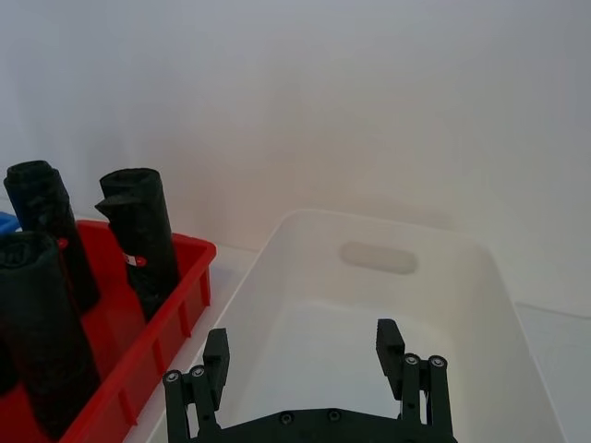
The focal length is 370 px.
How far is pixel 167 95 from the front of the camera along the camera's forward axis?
419mm

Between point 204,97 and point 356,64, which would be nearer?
point 356,64

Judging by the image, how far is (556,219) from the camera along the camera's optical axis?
1.219 ft

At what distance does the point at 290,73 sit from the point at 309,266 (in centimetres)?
20.1

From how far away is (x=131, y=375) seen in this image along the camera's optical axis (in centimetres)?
25.8

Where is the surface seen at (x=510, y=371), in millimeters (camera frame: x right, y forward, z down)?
(144, 240, 100)

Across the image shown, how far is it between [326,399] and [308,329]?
7.5cm

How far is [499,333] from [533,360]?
50 mm

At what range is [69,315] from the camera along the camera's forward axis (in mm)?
232

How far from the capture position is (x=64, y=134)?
1.594 ft

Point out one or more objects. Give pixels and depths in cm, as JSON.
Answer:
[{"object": "white box", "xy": [495, 276], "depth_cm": 29.2}]

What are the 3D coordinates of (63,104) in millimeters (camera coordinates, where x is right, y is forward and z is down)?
(-297, 462, -151)

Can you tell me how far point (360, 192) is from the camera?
1.366 ft

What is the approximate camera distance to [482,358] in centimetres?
28.3

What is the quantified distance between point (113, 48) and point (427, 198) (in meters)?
0.39

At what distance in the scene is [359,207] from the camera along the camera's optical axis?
426 millimetres

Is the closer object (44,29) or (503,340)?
(503,340)
